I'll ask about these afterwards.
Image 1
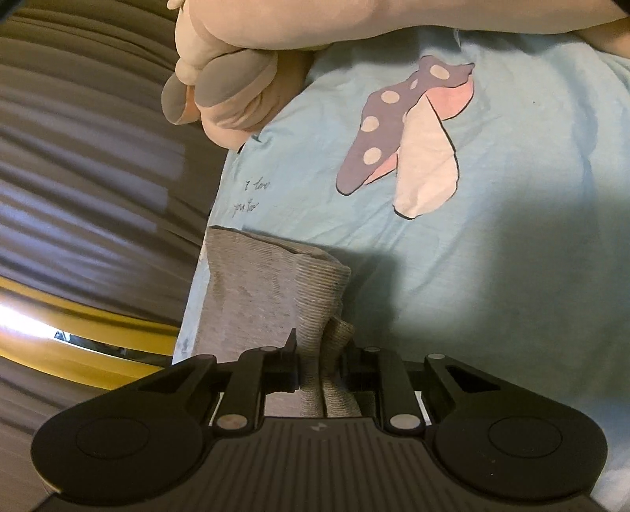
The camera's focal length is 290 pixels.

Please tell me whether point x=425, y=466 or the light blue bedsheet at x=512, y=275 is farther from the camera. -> light blue bedsheet at x=512, y=275
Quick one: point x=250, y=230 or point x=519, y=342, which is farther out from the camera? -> point x=250, y=230
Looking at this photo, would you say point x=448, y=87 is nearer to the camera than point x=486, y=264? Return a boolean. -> False
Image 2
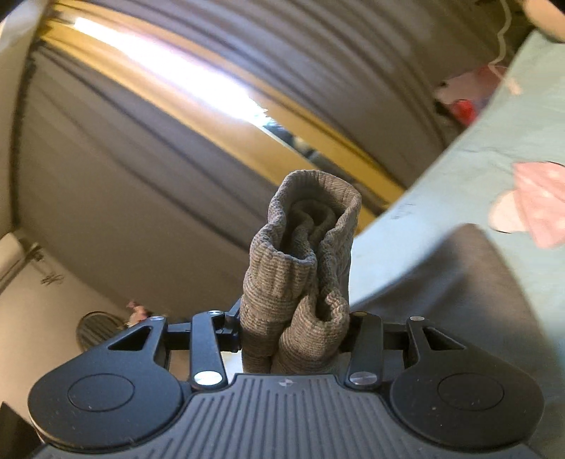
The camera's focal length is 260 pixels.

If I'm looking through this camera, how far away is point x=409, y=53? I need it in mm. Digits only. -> 836
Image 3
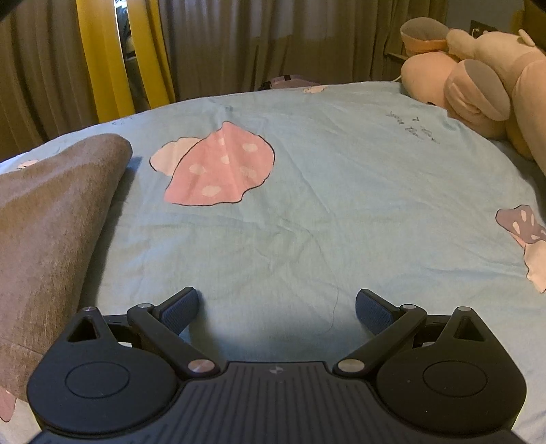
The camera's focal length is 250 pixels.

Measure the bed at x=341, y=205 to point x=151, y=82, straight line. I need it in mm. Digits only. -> 1028
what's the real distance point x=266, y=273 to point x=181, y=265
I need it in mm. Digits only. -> 58
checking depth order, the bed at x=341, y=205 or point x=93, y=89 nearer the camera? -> bed at x=341, y=205
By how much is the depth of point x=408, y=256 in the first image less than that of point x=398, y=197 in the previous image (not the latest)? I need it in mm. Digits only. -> 933
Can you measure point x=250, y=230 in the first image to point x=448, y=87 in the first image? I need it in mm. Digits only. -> 252
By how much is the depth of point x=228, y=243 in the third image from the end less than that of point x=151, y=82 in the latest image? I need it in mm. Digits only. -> 546
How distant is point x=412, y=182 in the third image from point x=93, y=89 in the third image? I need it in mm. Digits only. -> 1237
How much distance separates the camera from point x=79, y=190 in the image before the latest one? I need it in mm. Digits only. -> 1229
